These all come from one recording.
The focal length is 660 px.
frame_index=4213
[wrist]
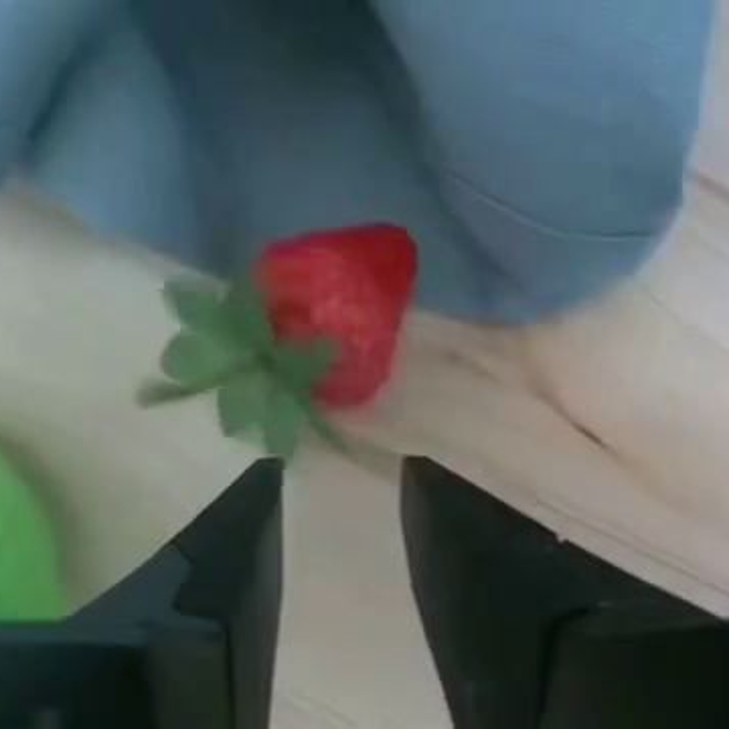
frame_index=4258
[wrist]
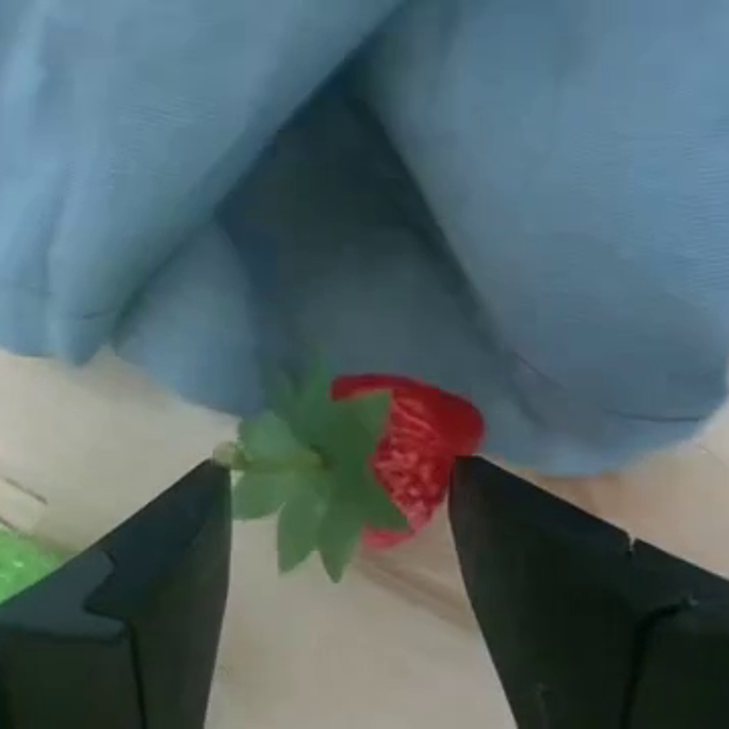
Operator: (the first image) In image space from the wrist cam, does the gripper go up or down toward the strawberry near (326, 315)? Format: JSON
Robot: {"answer": "up"}
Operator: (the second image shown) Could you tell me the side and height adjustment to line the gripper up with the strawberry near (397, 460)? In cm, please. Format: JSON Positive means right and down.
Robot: {"right_cm": 1.0, "down_cm": -0.1}
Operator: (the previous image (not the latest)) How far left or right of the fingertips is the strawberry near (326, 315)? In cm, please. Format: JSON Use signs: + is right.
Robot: {"right_cm": -0.3}
